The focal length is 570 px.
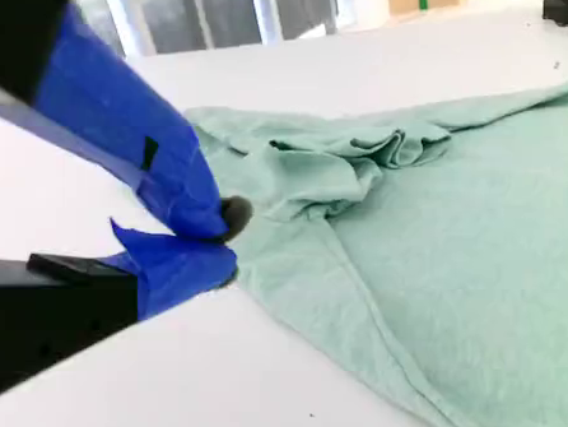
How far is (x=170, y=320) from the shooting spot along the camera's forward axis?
0.28 metres

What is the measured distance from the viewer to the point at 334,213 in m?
0.33

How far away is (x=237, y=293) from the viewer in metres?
0.28

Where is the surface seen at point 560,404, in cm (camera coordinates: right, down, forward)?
(9.3, 6.4, 19.3)

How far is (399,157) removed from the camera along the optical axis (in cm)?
37.5

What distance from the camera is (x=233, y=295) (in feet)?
0.93

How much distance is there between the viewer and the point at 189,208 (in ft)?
0.40

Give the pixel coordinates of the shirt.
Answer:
(489, 260)

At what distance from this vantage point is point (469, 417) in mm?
195

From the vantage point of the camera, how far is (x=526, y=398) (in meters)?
0.20
